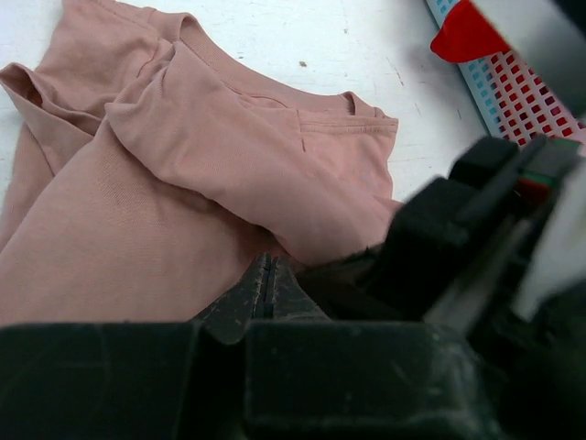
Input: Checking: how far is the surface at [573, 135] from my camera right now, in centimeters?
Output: 30.5 cm
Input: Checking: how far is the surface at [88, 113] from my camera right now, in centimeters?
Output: 19.1 cm
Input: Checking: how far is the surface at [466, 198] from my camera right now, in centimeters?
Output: 8.4 cm
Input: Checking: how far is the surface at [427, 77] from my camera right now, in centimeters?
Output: 37.3 cm
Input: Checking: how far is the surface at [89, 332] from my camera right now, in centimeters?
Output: 3.5 cm
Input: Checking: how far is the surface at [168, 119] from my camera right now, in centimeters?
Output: 16.4 cm
